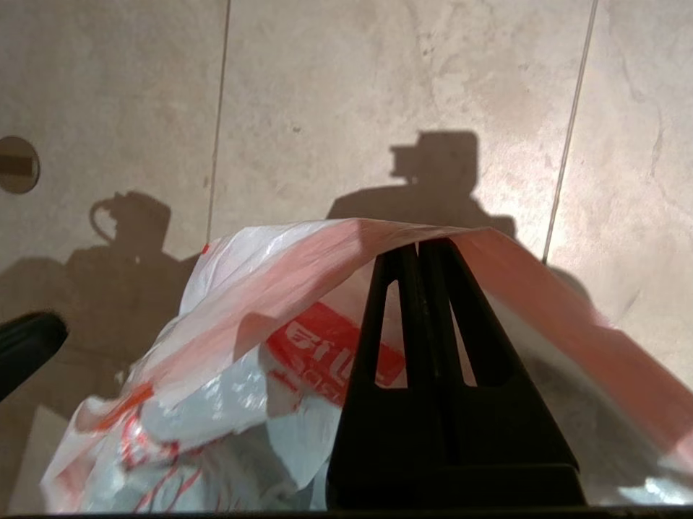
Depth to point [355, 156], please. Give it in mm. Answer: 411
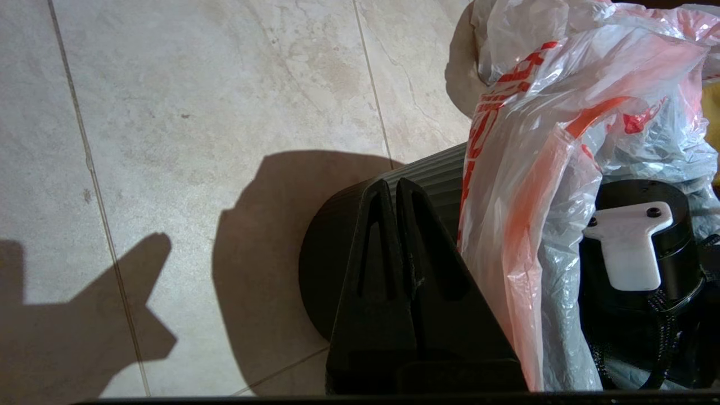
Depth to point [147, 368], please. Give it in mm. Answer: 287
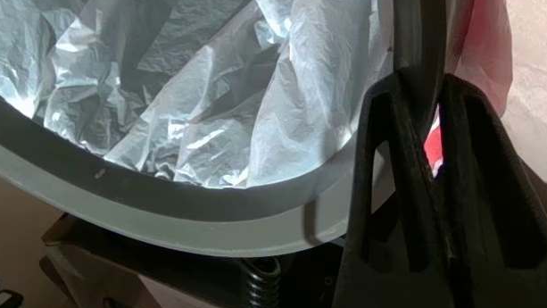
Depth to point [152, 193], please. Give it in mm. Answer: 220
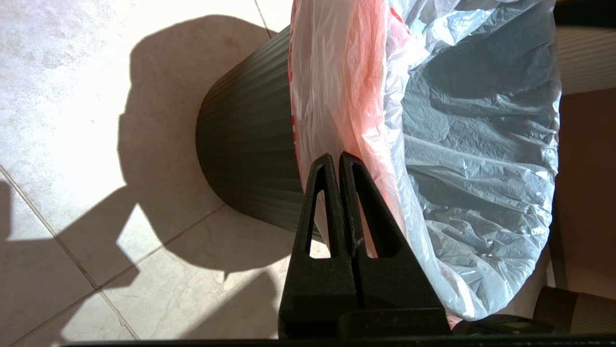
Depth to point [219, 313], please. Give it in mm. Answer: 367
